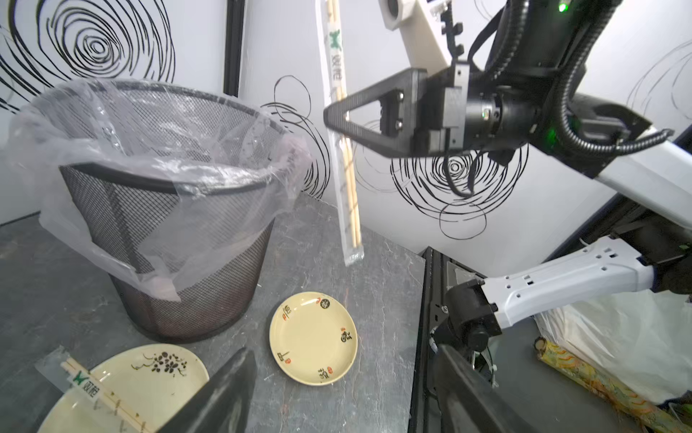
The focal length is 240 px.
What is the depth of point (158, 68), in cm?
53.8
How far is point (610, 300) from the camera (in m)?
0.532
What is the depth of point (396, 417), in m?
0.371
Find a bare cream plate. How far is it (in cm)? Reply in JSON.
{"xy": [314, 337], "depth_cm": 41.6}
